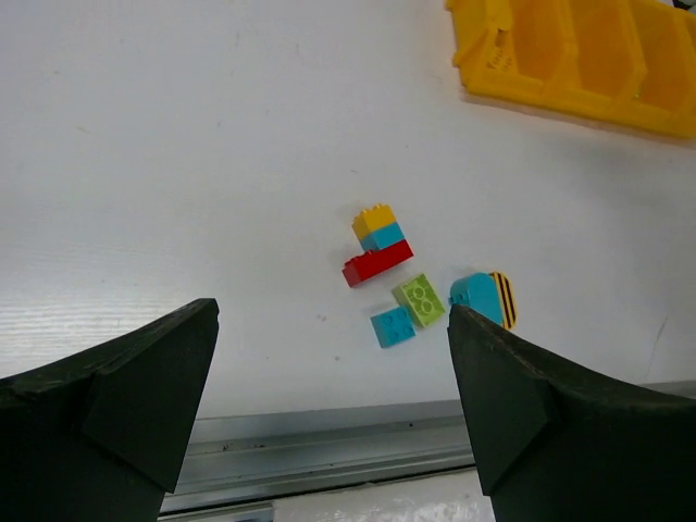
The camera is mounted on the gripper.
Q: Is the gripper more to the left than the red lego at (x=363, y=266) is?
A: Yes
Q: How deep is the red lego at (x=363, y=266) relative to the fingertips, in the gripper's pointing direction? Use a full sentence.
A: Along the tool axis, the red lego at (x=363, y=266) sits beyond the tool tip by 17.0 centimeters.
